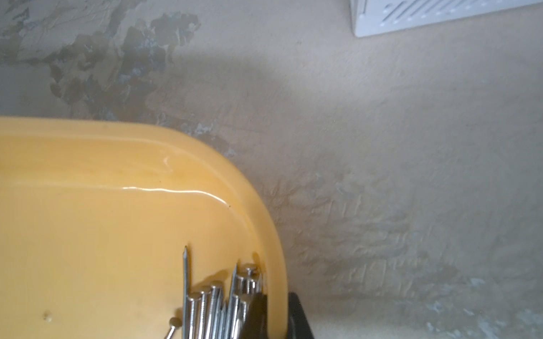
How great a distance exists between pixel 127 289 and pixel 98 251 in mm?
27

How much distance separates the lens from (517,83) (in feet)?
0.36

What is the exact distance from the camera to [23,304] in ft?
0.47

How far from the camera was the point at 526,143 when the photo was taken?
0.353 feet

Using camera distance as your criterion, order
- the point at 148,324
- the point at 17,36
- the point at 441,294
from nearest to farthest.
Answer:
the point at 441,294 → the point at 148,324 → the point at 17,36

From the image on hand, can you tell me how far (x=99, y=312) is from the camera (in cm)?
13.7

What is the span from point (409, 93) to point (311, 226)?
0.08 metres

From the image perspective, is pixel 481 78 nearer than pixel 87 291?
Yes

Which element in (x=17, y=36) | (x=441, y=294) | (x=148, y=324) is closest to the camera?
(x=441, y=294)

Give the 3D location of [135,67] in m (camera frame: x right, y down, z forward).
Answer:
(-0.092, -0.064, 0.165)

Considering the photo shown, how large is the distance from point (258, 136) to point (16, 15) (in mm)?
233

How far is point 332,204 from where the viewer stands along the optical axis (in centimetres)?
12.5

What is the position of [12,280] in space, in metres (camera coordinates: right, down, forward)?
(-0.156, 0.062, 0.147)

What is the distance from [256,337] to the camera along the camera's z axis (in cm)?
7.1

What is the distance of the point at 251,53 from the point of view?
145 mm

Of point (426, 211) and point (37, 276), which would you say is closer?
point (426, 211)

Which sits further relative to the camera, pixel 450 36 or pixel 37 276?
pixel 37 276

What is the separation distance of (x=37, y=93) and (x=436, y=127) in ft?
0.88

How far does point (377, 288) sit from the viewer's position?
11.6 cm

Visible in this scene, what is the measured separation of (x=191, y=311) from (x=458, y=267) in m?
0.13

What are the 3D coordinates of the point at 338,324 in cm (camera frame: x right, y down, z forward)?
(3.3, 7.1, 11.8)

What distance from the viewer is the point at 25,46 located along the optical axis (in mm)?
193

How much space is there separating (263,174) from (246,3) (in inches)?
3.90
